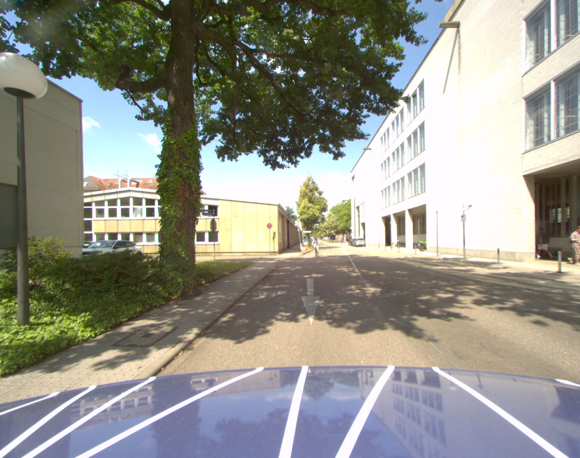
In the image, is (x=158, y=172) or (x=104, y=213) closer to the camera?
(x=158, y=172)

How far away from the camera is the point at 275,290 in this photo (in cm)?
797

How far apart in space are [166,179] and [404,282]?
25.5 ft

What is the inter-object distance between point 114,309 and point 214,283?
4.02 meters

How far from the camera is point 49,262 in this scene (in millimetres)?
7424

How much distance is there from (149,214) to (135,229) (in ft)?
8.21

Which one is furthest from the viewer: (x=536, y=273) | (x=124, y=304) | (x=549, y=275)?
(x=536, y=273)

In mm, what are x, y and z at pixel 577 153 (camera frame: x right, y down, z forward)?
(12421, -3246, 10339)

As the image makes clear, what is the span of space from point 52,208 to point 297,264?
461 inches

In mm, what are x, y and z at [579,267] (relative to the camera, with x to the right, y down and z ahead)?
(13129, 1729, 10630)

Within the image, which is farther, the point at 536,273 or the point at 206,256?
the point at 206,256

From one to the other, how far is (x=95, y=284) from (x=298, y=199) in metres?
33.4

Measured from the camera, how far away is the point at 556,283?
25.1 ft

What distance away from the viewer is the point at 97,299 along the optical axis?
17.0ft

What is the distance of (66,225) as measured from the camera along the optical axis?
11.6 meters

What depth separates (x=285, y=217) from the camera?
106 ft

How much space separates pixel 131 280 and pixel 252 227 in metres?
19.1

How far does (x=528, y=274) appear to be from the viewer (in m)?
9.72

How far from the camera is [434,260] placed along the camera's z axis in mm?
16240

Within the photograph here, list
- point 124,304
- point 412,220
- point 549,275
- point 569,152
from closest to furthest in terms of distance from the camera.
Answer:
point 124,304 < point 549,275 < point 569,152 < point 412,220

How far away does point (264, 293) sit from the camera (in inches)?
301

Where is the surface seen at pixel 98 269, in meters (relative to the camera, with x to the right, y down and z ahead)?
(-3.85, 0.82, 5.37)

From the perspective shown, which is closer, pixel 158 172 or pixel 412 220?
pixel 158 172
